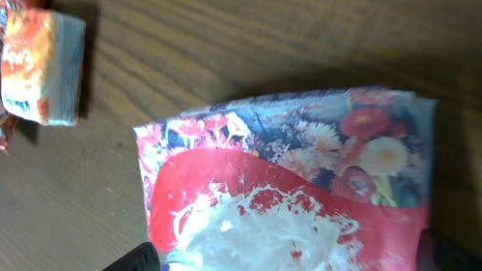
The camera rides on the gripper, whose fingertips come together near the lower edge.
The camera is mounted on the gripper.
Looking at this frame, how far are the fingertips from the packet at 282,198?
0.9 in

